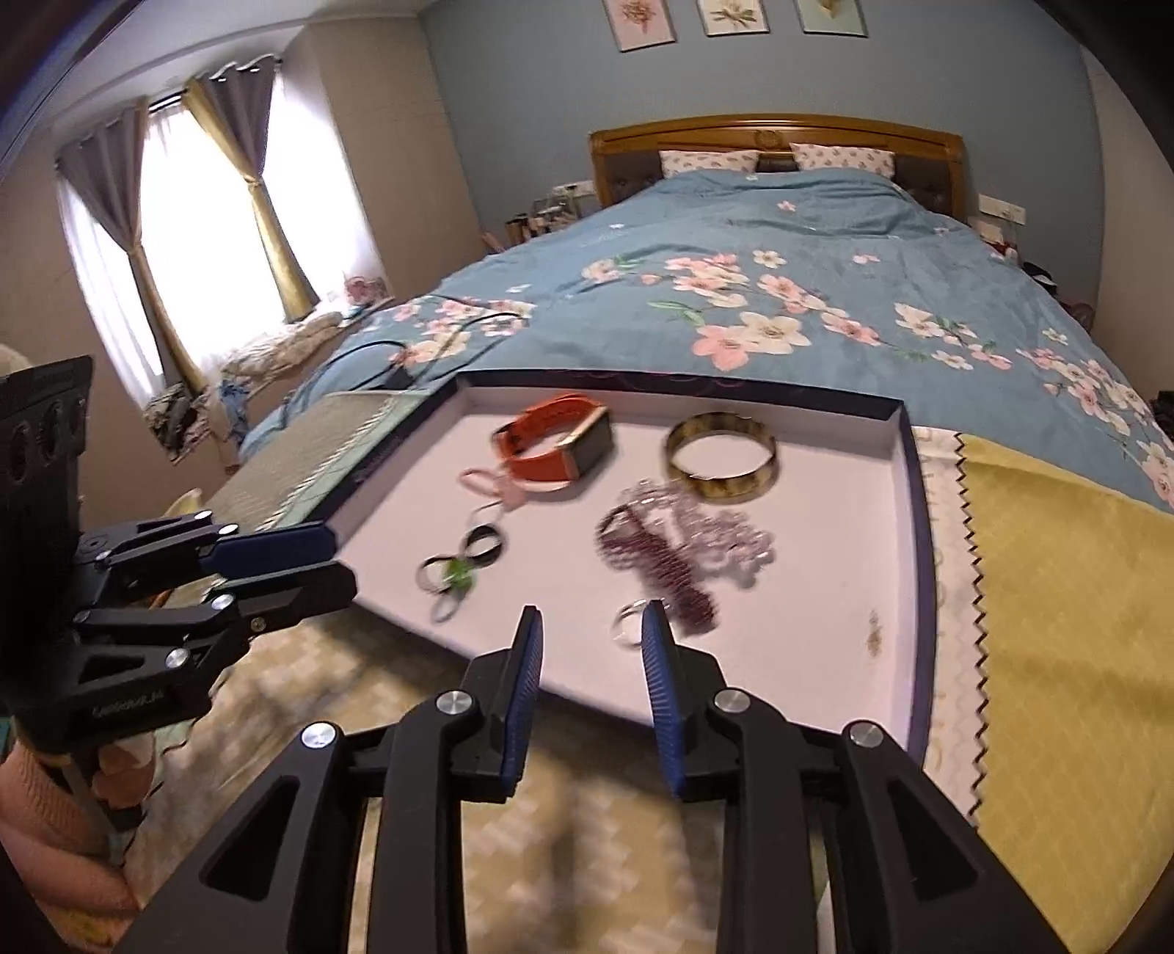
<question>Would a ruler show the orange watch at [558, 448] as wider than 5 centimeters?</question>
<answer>yes</answer>
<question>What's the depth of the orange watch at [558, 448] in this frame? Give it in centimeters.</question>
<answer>about 22.6 centimeters</answer>
